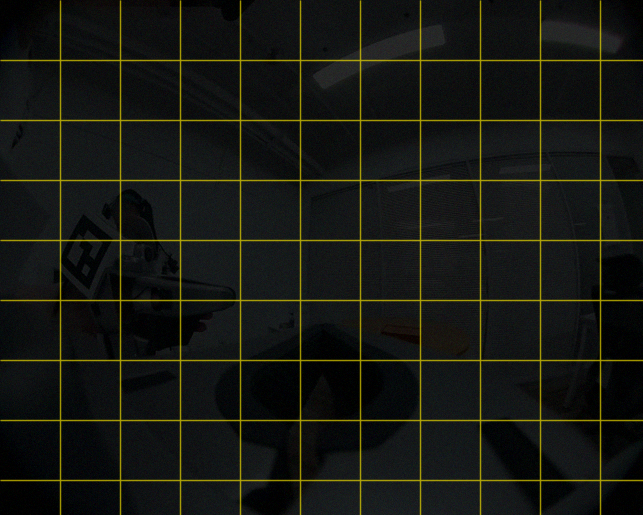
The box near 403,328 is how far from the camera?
roughly 3.2 feet

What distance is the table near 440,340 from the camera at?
roughly 2.8 feet

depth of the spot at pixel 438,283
roughly 4.8 feet

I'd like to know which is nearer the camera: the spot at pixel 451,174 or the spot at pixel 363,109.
the spot at pixel 451,174

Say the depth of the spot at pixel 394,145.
roughly 6.1 feet

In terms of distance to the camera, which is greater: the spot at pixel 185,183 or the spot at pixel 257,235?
the spot at pixel 257,235

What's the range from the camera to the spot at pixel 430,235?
roughly 5.1 feet

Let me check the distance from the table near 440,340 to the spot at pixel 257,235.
roughly 7.1 feet

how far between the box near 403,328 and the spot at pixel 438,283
roughly 2.8 feet

